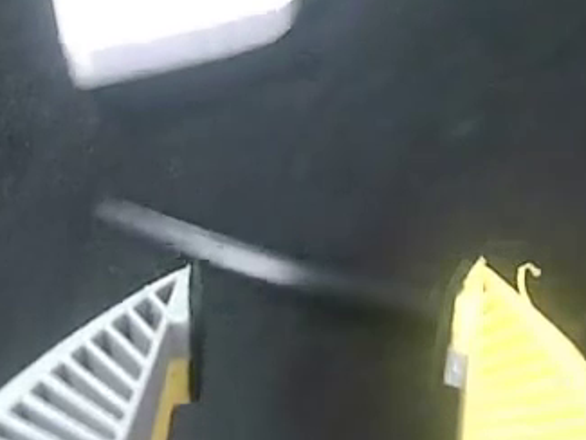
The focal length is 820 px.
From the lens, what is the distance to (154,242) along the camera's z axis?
0.565 ft

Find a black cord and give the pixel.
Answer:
(238, 265)

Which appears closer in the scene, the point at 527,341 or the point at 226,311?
the point at 527,341

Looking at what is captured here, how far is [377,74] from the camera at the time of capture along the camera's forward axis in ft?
0.595

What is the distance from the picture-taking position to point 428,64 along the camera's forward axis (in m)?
0.182

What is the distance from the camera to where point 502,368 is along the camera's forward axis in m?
0.104

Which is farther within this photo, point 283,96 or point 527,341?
point 283,96

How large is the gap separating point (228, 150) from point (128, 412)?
9.0 centimetres

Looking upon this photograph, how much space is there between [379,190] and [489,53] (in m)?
0.041

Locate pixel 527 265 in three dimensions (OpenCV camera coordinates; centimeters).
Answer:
(4.8, 0.9, 17.1)

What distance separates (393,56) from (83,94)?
2.74 inches

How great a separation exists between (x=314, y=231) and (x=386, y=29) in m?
0.050

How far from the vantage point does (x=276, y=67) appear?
18.2 centimetres

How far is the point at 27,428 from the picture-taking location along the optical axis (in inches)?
3.58

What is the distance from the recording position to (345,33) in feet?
0.603

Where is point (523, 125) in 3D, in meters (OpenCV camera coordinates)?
(0.050, -0.021, 0.179)

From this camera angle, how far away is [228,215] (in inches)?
6.84

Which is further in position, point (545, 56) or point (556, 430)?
point (545, 56)
